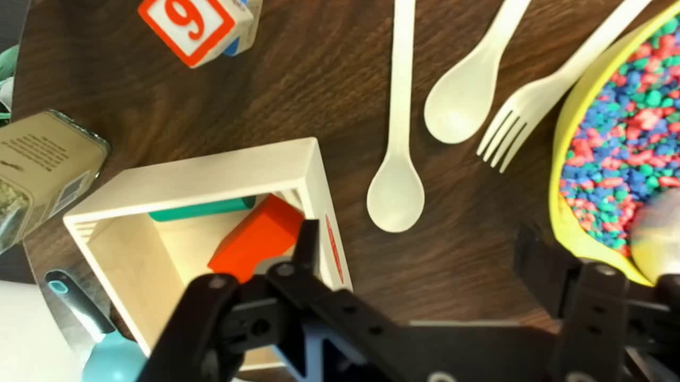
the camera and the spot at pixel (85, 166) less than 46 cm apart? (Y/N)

Y.

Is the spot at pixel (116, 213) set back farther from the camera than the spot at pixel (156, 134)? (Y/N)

N.

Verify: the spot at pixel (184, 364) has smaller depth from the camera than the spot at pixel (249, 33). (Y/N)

Y.

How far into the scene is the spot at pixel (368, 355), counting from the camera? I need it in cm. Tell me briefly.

Its depth is about 7.7 cm.

